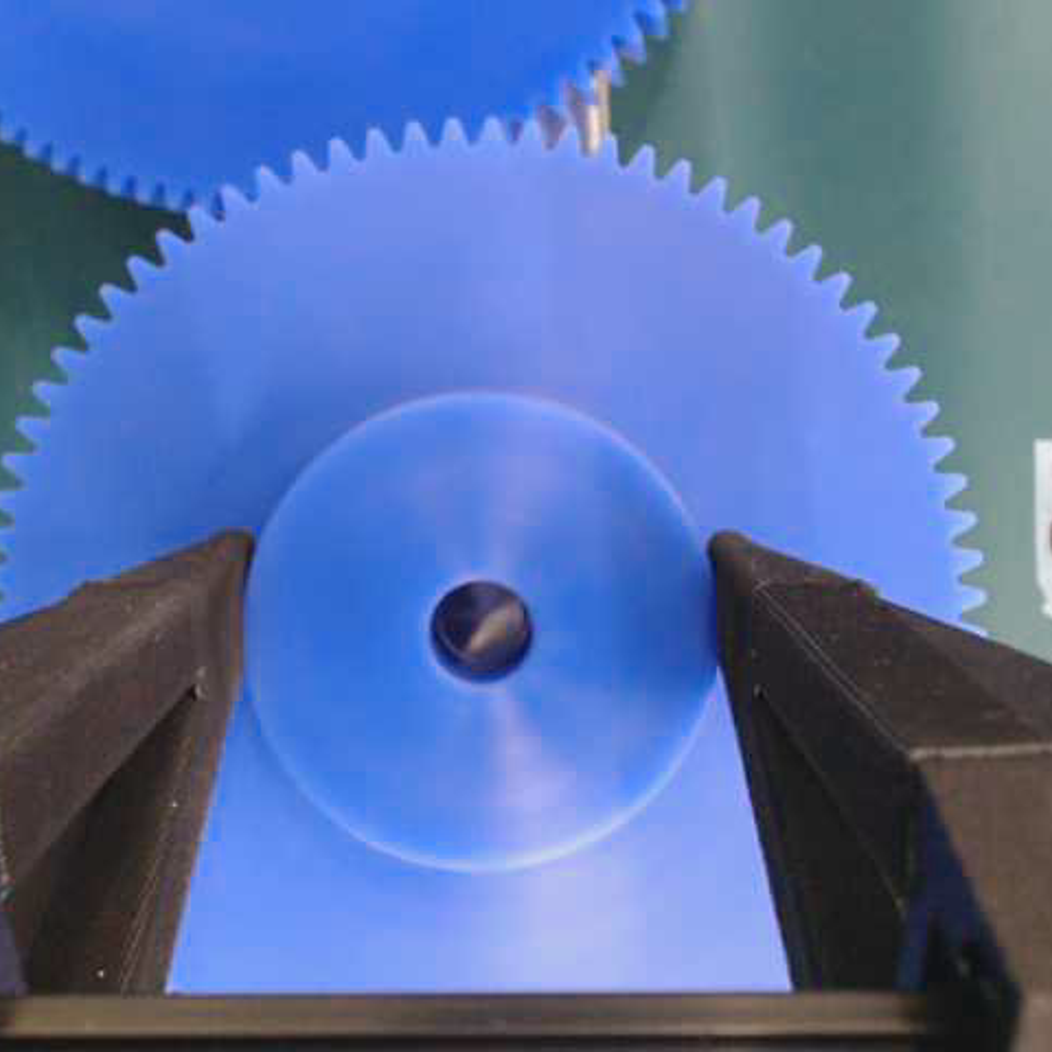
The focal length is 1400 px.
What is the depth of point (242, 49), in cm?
18.9
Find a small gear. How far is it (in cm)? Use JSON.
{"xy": [500, 329], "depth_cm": 16.4}
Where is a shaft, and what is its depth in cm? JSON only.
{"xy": [481, 627], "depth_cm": 15.6}
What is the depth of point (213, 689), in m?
0.151
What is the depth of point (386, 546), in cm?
15.3
